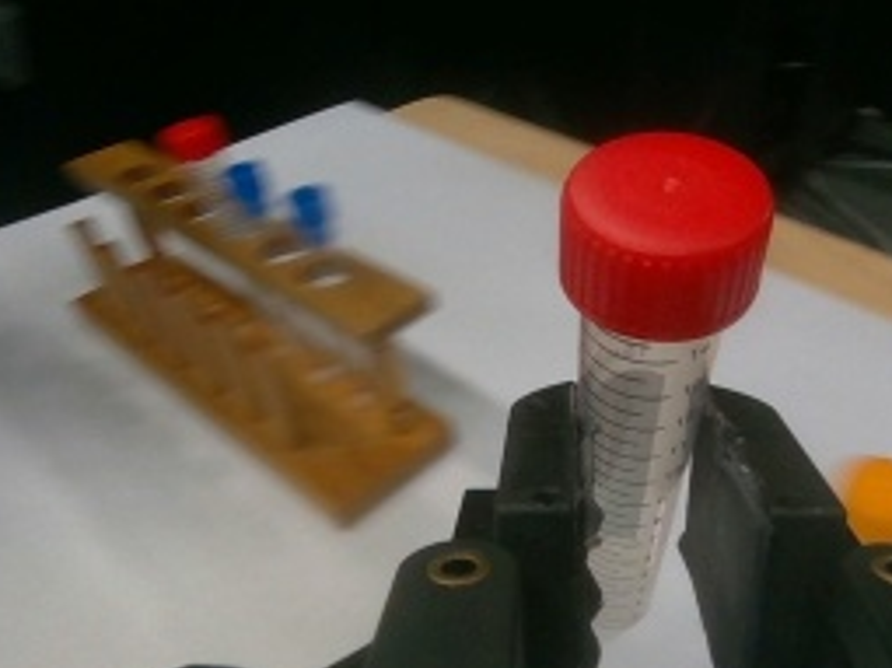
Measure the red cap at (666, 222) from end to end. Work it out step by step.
Real size ≈ 1.8 cm
Endpoints: (666, 134), (666, 340)
Apparent size = 340 - 134 = 206 px
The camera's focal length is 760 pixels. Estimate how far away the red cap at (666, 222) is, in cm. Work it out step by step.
Distance = focal length * real size / apparent size = 760 * 1.8 / 206 = 6.6 cm
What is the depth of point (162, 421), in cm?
37.1
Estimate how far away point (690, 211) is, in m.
0.063
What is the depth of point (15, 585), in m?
0.301
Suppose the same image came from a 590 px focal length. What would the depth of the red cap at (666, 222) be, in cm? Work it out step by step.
Distance = focal length * real size / apparent size = 590 * 1.8 / 206 = 5.2 cm
